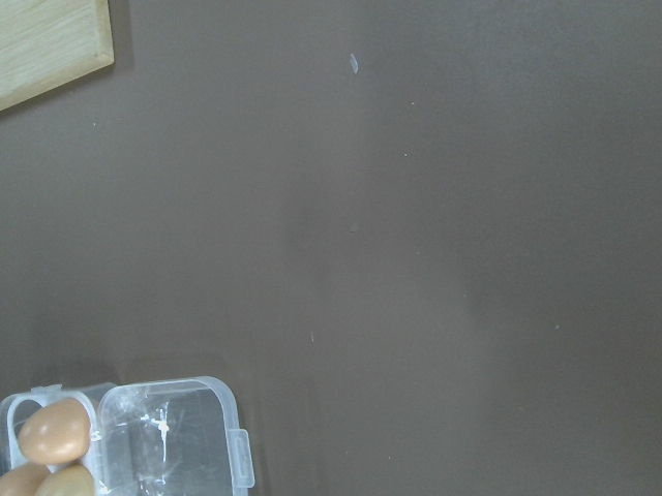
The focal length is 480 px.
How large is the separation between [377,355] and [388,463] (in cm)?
6.5

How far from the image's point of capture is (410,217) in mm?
291

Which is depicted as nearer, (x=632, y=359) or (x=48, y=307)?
(x=632, y=359)

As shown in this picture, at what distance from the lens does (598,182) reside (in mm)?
254

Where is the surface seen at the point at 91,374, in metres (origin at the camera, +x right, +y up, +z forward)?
(-0.194, -0.103, 0.384)

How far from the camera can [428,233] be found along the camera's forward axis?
0.286 metres

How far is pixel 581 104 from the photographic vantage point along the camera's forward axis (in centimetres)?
25.7

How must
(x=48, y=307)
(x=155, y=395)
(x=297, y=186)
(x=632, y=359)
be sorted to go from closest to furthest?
1. (x=632, y=359)
2. (x=297, y=186)
3. (x=155, y=395)
4. (x=48, y=307)

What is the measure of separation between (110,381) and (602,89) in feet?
1.283

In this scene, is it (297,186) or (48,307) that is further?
(48,307)

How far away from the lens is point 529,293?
265 millimetres

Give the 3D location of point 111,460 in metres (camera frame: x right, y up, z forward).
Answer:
(-0.155, -0.150, 0.335)

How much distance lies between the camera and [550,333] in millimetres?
261

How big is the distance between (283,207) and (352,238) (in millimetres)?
53

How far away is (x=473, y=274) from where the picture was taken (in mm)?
276

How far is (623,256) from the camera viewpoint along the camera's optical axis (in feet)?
0.815

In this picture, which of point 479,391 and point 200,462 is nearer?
point 479,391

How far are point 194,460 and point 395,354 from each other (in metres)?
0.169

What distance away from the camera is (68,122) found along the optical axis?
0.400 metres

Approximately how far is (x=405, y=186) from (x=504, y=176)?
5.7 cm

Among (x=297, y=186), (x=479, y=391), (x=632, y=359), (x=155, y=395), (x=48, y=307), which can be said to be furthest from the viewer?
(x=48, y=307)

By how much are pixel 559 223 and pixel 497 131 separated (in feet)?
0.204

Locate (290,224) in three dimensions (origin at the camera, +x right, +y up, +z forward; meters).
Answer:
(-0.028, 0.015, 0.321)
